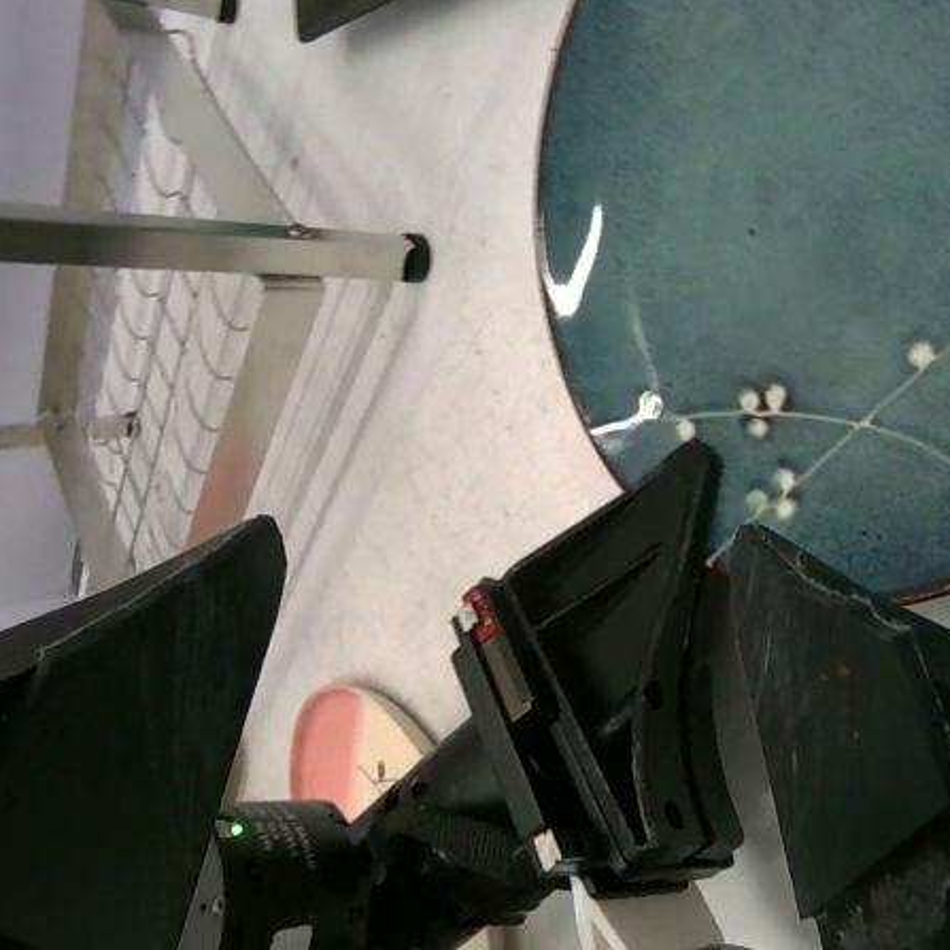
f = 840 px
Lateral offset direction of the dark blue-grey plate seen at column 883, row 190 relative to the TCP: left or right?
right

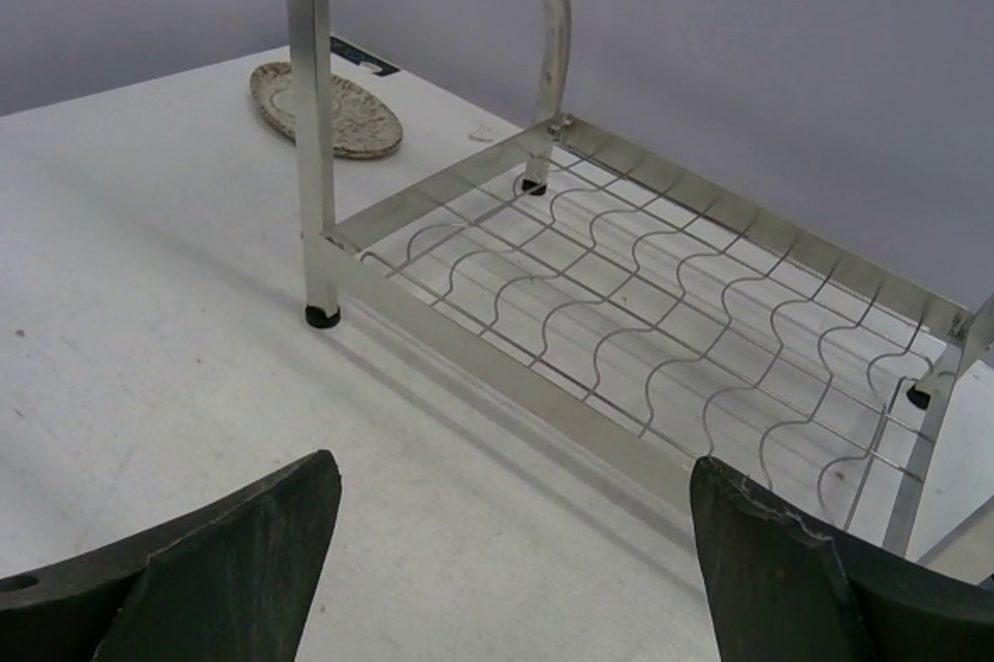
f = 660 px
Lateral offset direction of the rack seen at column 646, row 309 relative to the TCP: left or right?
right

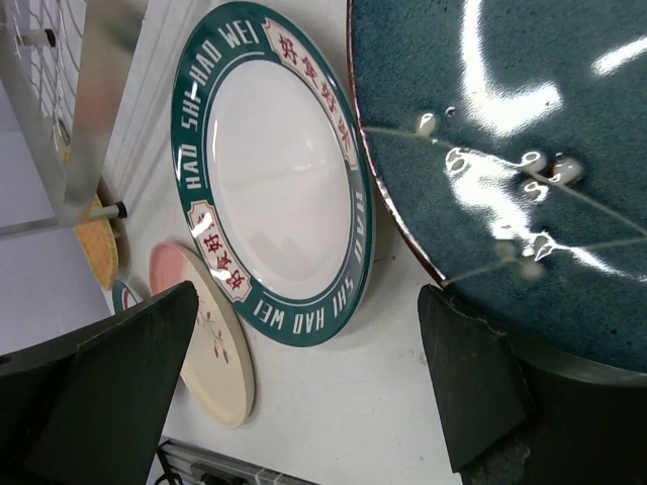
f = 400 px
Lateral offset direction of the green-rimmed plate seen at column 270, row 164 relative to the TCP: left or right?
left

